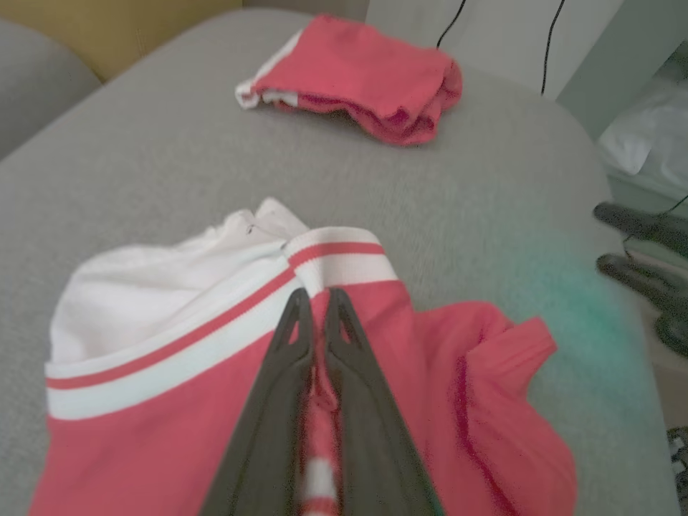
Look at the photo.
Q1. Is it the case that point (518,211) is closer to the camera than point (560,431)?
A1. no

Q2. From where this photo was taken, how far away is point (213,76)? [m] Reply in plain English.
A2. Point (213,76) is at a depth of 0.316 metres.

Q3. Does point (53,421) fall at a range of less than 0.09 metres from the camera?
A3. no

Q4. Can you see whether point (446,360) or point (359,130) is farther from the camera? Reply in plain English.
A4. Given point (446,360) and point (359,130), the farther one from the lens is point (359,130).

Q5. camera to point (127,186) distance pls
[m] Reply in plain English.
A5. The depth of point (127,186) is 0.211 metres.

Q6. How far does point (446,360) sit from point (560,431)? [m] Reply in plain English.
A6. The distance from point (560,431) to point (446,360) is 0.084 metres.

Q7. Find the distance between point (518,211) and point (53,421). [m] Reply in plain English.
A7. The actual distance between point (518,211) and point (53,421) is close to 0.313 metres.

